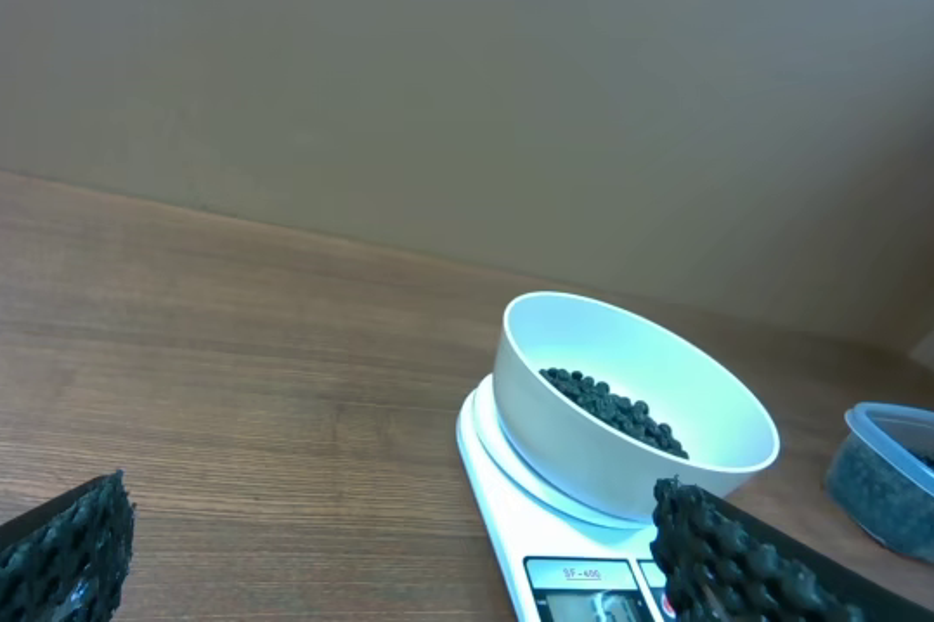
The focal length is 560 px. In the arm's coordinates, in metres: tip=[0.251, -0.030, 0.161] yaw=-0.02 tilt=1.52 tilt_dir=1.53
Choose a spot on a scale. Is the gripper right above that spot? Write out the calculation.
Scale: at (583, 576)
Going straight down, the gripper lands: below the image
Error right in the image ~ 0.142 m
Error up in the image ~ 0.121 m
Image right, in the arm's axes = (cos(yaw), sin(yaw)) = (cos(-0.02), sin(-0.02)) = (1.000, -0.020)
Image up, in the arm's axes = (-sin(yaw), cos(yaw)) = (0.020, 1.000)
Move = error right * image right + error up * image up = 0.142 * (1.000, -0.020) + 0.121 * (0.020, 1.000) = (0.144, 0.118) m
New position = tip + move = (0.251, -0.030) + (0.144, 0.118) = (0.395, 0.088) m
Distance to move = sqrt(0.144**2 + 0.118**2) = 0.186 m
Lined up (within 0.02 m)? 0.186 >= 0.02, so no
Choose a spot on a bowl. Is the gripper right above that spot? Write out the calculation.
Bowl: at (570, 333)
Going straight down, the gripper lands: below the image
Error right in the image ~ 0.151 m
Error up in the image ~ 0.276 m
Image right, in the arm's axes = (cos(yaw), sin(yaw)) = (cos(-0.02), sin(-0.02)) = (1.000, -0.020)
Image up, in the arm's axes = (-sin(yaw), cos(yaw)) = (0.020, 1.000)
Move = error right * image right + error up * image up = 0.151 * (1.000, -0.020) + 0.276 * (0.020, 1.000) = (0.157, 0.273) m
New position = tip + move = (0.251, -0.030) + (0.157, 0.273) = (0.408, 0.243) m
Distance to move = sqrt(0.157**2 + 0.273**2) = 0.315 m
Lined up (within 0.02 m)? 0.315 >= 0.02, so no
